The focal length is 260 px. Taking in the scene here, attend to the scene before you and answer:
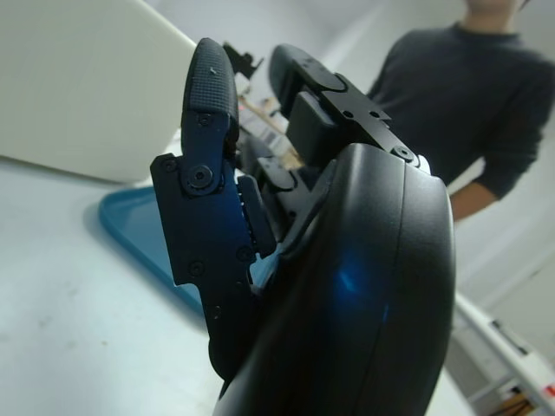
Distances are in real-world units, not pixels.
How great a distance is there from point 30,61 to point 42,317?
168 mm

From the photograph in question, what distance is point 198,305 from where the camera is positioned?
21.8 centimetres

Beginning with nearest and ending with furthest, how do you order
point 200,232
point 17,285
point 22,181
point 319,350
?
point 319,350 < point 200,232 < point 17,285 < point 22,181

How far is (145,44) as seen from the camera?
0.670 feet

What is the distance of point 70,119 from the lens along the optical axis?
213 mm

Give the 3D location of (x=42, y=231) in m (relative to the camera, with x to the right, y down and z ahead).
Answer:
(-0.166, 0.020, 0.189)

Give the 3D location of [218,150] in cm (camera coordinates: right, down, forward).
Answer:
(-1.5, -1.6, 7.6)

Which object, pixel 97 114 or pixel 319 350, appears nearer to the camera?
pixel 319 350

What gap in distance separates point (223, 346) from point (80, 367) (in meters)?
0.129

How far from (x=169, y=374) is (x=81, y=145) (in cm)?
20.4

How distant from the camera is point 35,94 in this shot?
189 mm

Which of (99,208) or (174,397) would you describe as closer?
(174,397)

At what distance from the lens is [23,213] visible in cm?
19.1

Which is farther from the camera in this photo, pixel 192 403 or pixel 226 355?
pixel 192 403

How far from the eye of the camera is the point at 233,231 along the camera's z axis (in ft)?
0.242

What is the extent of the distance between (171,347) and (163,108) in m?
0.209

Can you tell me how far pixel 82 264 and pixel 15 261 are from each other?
0.038 metres

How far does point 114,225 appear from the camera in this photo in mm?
224

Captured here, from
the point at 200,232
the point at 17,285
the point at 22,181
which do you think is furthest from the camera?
the point at 22,181

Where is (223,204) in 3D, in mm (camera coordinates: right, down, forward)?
(-13, 0, 75)

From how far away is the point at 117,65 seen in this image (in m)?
0.204

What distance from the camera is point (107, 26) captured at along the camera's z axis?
7.17 inches

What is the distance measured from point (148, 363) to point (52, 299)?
0.236ft
